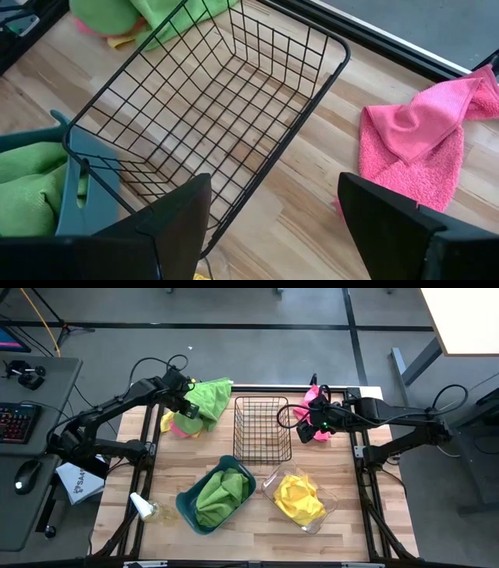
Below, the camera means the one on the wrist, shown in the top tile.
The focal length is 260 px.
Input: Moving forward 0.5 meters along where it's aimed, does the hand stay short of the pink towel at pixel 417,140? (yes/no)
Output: No
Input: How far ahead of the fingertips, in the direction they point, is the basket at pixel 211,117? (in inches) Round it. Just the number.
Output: 12
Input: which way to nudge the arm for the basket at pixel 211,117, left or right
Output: left
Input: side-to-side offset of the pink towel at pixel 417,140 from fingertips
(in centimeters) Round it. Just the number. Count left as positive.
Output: -20
